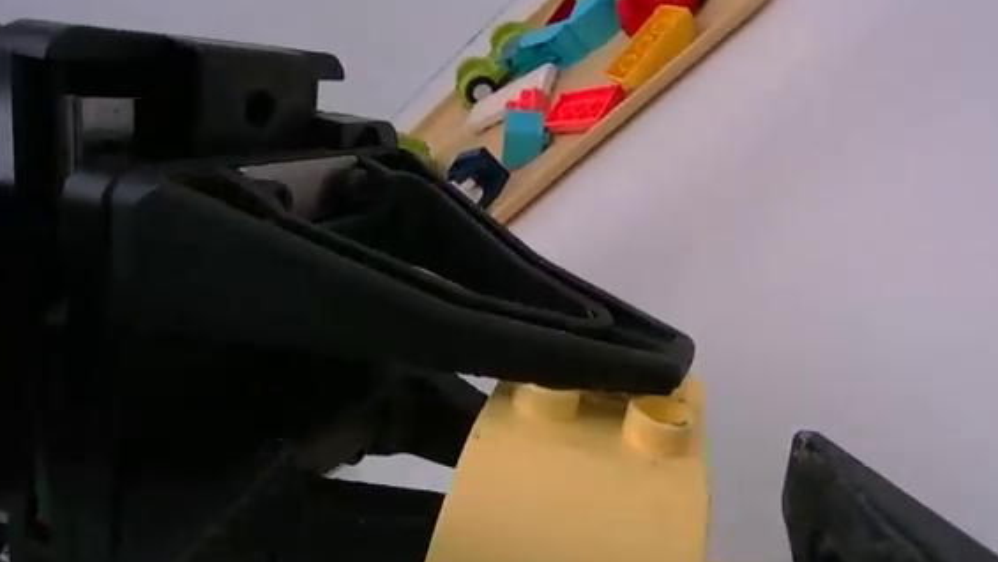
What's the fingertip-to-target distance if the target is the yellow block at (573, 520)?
12 millimeters.
